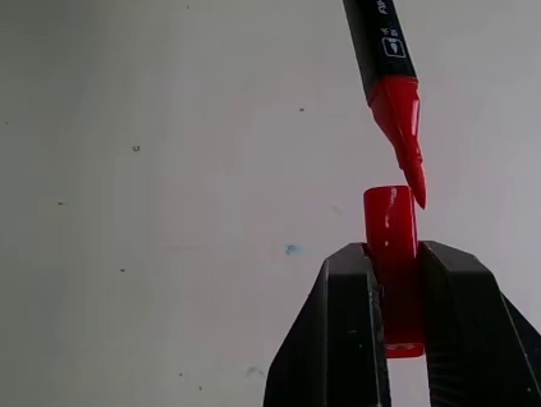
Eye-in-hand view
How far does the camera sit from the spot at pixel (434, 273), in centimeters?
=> Its depth is about 8.2 cm.
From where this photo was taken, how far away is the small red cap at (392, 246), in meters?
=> 0.093 m.
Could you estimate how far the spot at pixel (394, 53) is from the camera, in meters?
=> It's 0.104 m away.
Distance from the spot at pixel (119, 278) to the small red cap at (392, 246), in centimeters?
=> Approximately 9.2 cm.
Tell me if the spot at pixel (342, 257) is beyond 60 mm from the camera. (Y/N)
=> Y
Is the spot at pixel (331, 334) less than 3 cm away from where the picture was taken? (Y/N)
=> N
